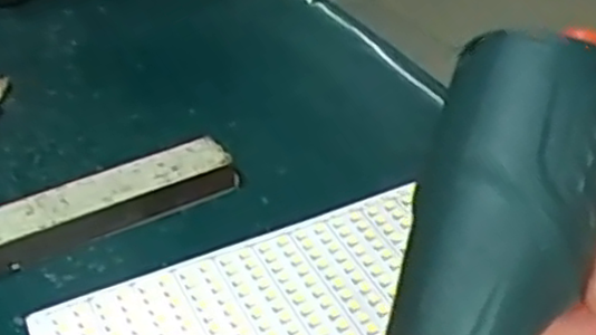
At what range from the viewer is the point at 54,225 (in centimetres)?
34.4

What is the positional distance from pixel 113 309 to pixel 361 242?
0.358ft

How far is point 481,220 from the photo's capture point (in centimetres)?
17.8

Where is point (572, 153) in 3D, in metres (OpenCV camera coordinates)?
(0.060, -0.003, 0.178)

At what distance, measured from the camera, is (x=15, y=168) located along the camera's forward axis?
0.402m

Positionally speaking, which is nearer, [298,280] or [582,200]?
[582,200]

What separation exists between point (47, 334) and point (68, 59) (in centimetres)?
23.2

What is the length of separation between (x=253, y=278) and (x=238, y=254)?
16 mm

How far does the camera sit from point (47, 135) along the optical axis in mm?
422

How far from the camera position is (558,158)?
0.178 m

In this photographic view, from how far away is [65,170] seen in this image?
0.405m

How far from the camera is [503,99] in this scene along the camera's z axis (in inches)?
7.26

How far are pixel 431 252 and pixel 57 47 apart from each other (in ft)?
1.251

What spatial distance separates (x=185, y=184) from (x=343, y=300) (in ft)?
0.326

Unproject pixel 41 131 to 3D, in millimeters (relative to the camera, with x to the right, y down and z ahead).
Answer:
(-141, -20, 425)

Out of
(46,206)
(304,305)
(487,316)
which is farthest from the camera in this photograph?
(46,206)

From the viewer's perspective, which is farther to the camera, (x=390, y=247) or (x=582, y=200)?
(x=390, y=247)

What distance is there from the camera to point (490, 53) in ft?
0.625

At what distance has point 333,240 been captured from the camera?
346mm

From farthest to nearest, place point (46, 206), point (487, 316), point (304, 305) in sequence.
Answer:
point (46, 206) → point (304, 305) → point (487, 316)

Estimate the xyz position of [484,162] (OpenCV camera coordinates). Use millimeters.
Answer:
(42, -1, 182)

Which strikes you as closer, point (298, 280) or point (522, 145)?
point (522, 145)

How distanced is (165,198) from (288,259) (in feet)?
0.232
